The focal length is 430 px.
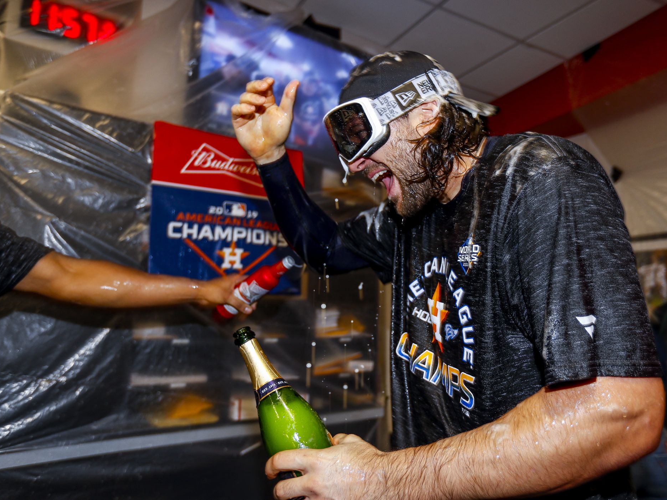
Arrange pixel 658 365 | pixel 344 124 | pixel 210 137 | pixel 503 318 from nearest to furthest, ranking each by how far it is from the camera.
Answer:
1. pixel 658 365
2. pixel 503 318
3. pixel 344 124
4. pixel 210 137

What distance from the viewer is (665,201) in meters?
2.75

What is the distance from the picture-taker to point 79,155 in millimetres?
1648

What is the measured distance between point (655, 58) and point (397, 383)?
2780mm

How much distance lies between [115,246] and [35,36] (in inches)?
32.5

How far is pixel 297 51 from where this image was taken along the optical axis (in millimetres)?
2220

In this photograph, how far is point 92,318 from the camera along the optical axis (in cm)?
164

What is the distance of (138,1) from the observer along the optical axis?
172 cm

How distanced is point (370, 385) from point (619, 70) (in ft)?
8.30

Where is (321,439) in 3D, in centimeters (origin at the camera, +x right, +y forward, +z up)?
(-3, 95, -42)

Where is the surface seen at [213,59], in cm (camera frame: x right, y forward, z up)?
(-54, 194, 86)

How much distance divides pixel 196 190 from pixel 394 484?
58.8 inches

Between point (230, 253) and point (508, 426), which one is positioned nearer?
point (508, 426)

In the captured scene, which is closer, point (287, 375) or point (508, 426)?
point (508, 426)

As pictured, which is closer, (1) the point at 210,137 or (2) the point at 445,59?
(1) the point at 210,137

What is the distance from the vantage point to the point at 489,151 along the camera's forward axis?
0.93m

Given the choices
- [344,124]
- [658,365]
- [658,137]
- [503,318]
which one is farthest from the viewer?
[658,137]

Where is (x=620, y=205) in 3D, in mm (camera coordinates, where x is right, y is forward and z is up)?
(464, 714, 72)

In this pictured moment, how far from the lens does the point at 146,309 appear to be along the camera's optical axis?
5.71 feet

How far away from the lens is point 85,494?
5.08 ft

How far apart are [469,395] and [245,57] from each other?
5.79 feet

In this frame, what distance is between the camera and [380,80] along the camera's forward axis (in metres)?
1.03

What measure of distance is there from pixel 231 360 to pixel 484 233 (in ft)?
4.63
